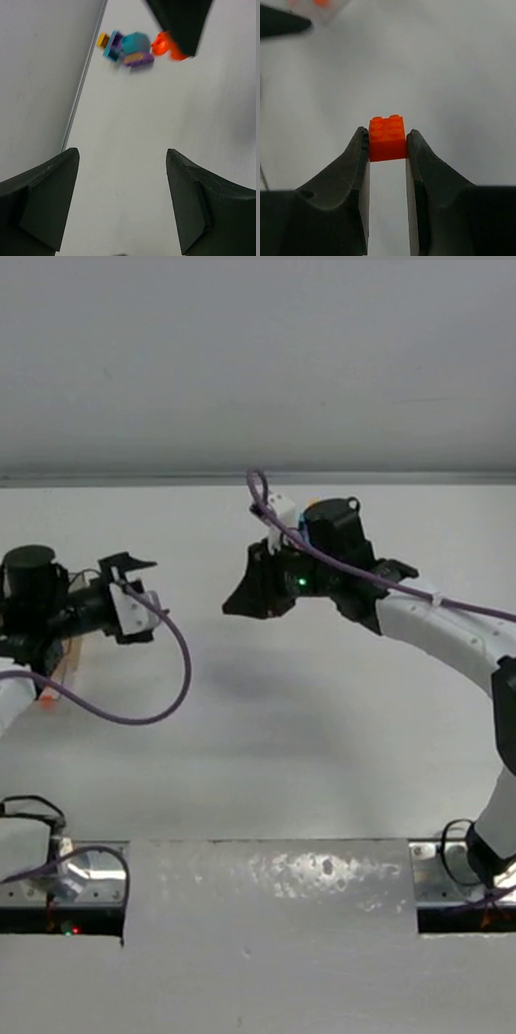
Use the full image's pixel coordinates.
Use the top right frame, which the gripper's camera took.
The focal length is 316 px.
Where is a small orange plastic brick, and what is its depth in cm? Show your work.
Position in the image: (387, 138)
Opposite edges: (368, 139), (405, 136)
Size in the image = sqrt((405 - 368)^2 + (139 - 136)^2) = 37 px
True size: about 1.5 cm
Depth = focal length * true size / size in the image = 316 * 1.5 / 37 = 12.8 cm
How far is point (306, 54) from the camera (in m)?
0.457
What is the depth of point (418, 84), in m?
0.355
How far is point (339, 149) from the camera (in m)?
0.393
